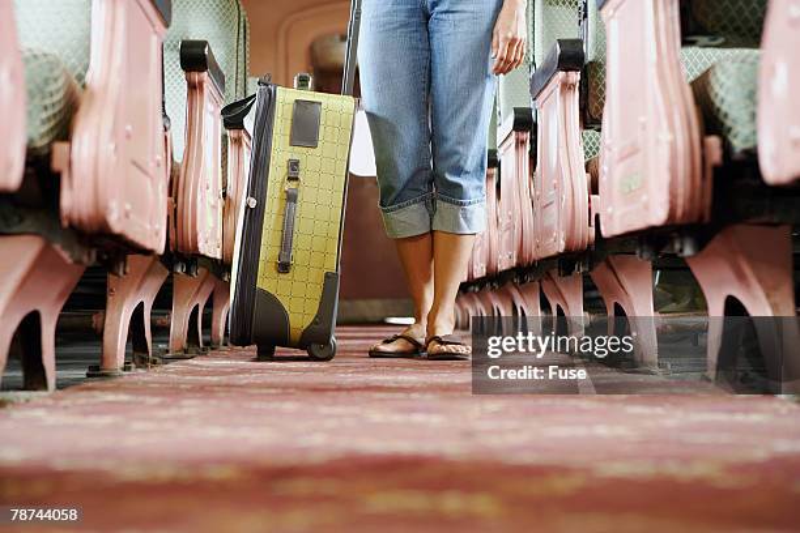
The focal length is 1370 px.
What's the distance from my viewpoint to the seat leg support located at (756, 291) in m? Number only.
2.17
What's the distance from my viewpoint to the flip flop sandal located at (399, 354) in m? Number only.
2.93
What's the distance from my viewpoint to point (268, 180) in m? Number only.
2.82
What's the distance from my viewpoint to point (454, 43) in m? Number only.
2.87
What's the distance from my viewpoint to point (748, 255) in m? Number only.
2.18
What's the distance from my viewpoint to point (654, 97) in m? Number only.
2.19
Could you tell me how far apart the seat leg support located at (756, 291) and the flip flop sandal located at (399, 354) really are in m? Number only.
0.96
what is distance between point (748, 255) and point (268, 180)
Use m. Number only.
1.06
